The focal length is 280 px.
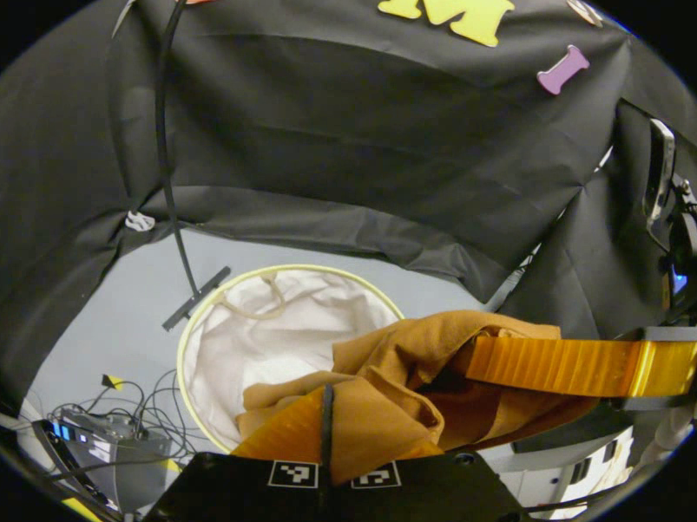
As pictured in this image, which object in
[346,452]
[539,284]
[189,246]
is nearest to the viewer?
[346,452]

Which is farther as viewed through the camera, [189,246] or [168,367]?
[189,246]

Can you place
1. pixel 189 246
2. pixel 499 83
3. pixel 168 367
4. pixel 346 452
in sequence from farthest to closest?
1. pixel 189 246
2. pixel 168 367
3. pixel 499 83
4. pixel 346 452

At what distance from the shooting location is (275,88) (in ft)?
1.943

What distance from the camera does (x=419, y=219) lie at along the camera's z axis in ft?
3.206

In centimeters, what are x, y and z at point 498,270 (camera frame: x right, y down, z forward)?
(58.7, 3.7, 98.7)

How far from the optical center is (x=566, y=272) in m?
0.715

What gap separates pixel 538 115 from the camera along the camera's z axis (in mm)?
579

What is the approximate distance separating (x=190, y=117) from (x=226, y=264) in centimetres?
62.9

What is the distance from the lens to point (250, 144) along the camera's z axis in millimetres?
754

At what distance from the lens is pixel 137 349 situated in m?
0.659

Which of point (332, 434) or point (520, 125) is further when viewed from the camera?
point (520, 125)

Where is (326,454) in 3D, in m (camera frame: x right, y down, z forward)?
(-0.007, 0.075, 0.074)

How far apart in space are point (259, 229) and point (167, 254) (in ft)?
1.320

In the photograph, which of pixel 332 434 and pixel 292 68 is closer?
pixel 332 434

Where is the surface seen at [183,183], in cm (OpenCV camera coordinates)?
(-61.7, -33.6, 88.5)

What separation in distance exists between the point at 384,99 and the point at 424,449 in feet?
2.581

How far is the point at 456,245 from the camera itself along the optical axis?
1025 millimetres

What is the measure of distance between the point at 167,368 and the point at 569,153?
57.76 inches

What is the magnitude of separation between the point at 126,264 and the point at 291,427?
1169 mm

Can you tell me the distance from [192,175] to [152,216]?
31.6 centimetres

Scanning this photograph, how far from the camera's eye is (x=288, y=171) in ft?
2.753

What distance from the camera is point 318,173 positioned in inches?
33.23
